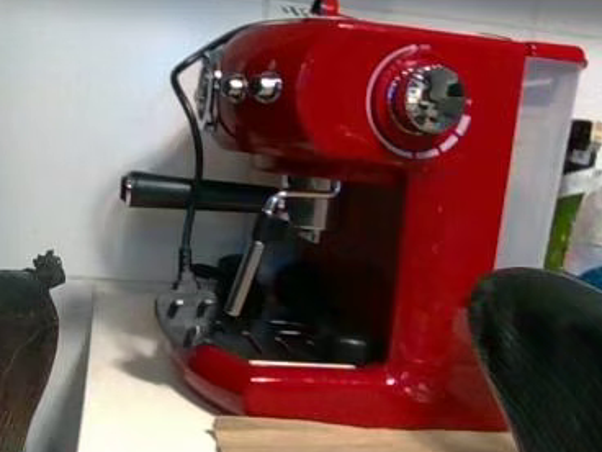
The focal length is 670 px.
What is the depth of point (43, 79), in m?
0.611
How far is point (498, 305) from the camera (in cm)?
9.3
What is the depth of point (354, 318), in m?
0.514
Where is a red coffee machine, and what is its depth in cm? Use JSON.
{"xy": [414, 141], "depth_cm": 43.8}
